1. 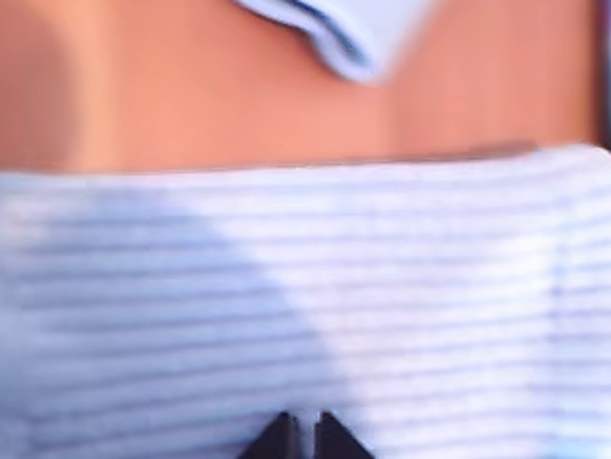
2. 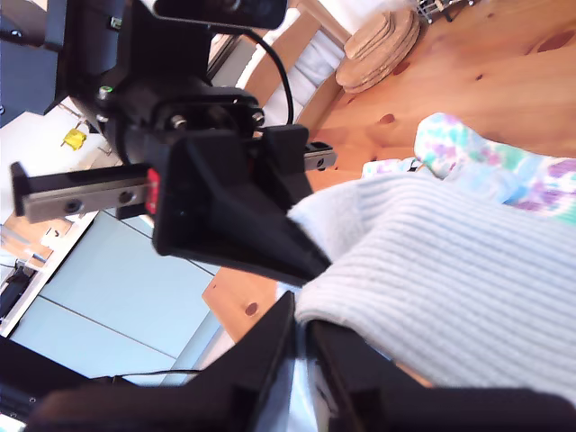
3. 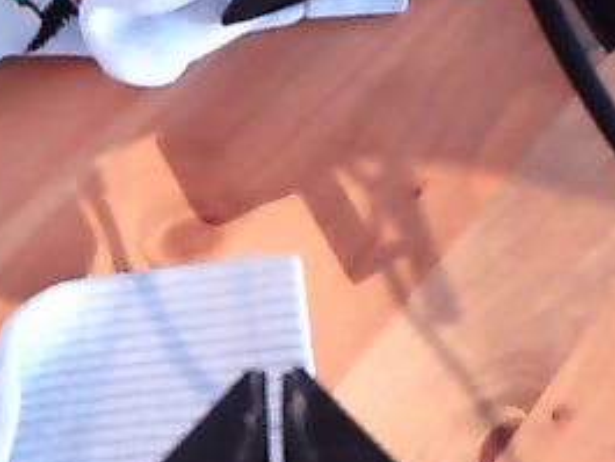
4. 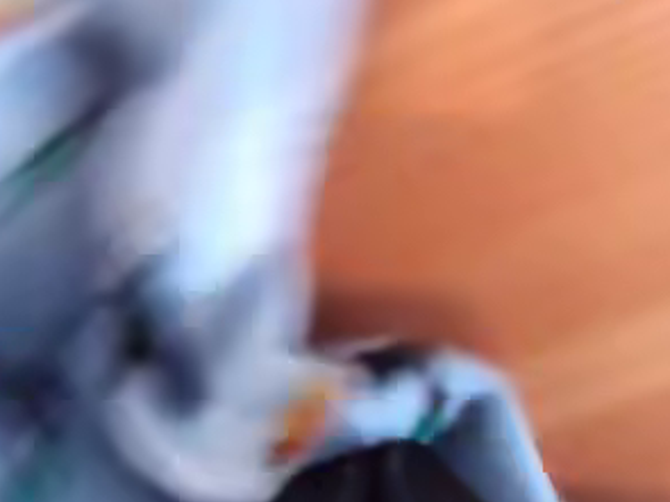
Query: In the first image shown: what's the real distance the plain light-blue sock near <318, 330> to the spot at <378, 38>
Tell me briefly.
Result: ~1.7 inches
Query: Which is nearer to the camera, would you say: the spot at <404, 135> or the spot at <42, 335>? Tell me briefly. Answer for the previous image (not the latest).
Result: The closer one is the spot at <42, 335>.
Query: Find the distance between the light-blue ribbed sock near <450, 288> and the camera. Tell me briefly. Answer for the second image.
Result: I'd estimate 4.7 inches.
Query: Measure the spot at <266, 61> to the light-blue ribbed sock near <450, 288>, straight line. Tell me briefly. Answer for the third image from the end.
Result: Looks like 32.6 inches.
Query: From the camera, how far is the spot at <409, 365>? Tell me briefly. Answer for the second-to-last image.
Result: 11.2 inches or so.
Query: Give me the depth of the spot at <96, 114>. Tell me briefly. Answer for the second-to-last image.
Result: Looks like 11.0 inches.
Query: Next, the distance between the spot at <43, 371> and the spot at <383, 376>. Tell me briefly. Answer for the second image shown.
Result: About 16.2 inches, straight-line.
